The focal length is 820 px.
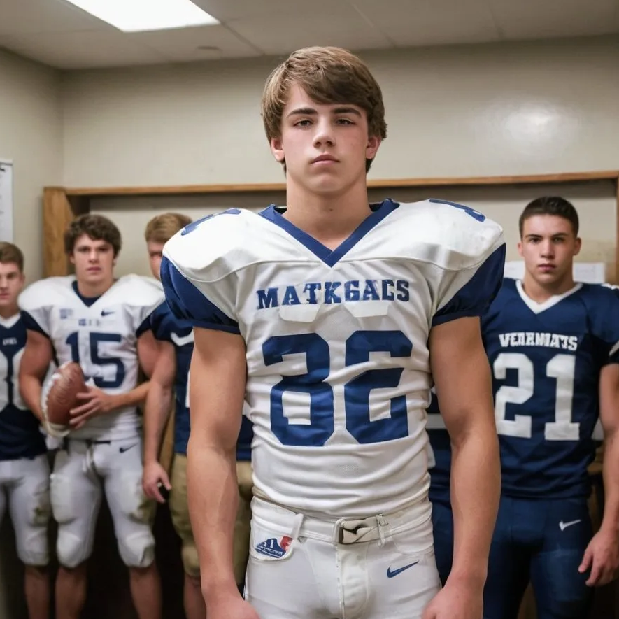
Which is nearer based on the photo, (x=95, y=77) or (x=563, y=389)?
(x=563, y=389)

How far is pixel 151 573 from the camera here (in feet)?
8.90

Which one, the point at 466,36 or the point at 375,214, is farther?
the point at 466,36

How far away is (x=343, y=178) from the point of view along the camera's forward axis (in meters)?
1.27

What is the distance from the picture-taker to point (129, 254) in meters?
3.32

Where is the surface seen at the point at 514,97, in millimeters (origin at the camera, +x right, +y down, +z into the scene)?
(721, -745, 2886)

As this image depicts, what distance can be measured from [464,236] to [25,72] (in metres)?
2.42

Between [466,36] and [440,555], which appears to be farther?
[466,36]

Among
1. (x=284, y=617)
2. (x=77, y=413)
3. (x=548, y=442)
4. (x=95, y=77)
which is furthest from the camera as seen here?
(x=95, y=77)

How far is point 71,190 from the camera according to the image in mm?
3242

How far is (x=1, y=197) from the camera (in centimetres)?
297

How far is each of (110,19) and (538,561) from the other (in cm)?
208

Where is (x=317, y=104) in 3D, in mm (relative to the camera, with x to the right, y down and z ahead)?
(13, -314, 1263)

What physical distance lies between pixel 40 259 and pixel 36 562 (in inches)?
46.1

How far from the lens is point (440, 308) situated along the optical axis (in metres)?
1.27

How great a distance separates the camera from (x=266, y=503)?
4.26 feet

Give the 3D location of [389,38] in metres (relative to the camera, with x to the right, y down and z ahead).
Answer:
(0.28, -0.94, 2.86)

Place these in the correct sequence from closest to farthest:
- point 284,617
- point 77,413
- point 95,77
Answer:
point 284,617
point 77,413
point 95,77

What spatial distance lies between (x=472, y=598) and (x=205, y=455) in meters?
0.46

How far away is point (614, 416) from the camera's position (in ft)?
7.04

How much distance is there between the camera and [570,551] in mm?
2092

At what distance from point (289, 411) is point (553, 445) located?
1.13m

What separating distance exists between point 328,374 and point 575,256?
6.03 feet
